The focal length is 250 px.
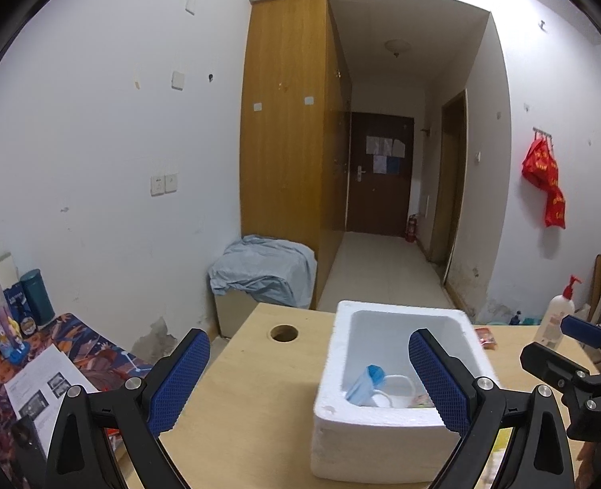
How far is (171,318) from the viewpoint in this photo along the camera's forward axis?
110.3cm

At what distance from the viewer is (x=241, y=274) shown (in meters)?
1.358

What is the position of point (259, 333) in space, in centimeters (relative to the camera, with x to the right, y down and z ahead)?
(-8.9, 18.7, 49.4)

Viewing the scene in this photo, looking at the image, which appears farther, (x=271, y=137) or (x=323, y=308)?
(x=323, y=308)

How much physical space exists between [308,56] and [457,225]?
6.545 ft

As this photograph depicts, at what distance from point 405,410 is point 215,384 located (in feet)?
1.047

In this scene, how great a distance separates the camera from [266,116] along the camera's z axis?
153.4cm

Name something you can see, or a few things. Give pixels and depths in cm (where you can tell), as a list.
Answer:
- low side table (78, 353)
- mask (365, 381): 25.3 cm
- grey-covered box (263, 273): 134.5 cm
- wooden table (242, 401): 32.0 cm

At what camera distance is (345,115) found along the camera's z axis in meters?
2.822

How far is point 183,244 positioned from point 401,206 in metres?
3.568

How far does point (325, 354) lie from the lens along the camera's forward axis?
43.3 centimetres

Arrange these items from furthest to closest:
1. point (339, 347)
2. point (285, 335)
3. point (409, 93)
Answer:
point (409, 93) → point (285, 335) → point (339, 347)

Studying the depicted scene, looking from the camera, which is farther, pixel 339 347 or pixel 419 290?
pixel 419 290

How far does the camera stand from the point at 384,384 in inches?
9.78

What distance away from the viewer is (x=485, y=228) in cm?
148.5

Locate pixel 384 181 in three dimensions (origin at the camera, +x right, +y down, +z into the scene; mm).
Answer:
(1378, -1051, 3815)

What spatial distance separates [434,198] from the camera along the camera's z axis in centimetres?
286.7

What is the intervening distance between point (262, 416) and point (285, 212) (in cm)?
149.1
